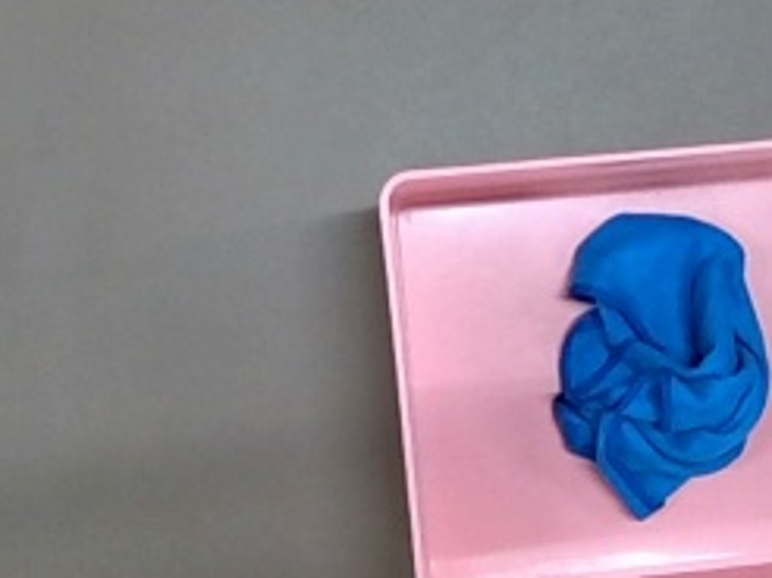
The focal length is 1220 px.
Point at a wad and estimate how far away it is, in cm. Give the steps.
Location: (657, 369)
Opposite edges: (655, 514), (676, 216)
Size in the image = sqrt((676 - 655)^2 + (514 - 216)^2) = 299 px
Physical size ≈ 15.8 cm
Depth = focal length * physical size / size in the image = 1220 * 15.8 / 299 = 64.5 cm
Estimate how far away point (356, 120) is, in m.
0.65
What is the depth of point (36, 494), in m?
0.66
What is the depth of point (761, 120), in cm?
65.1
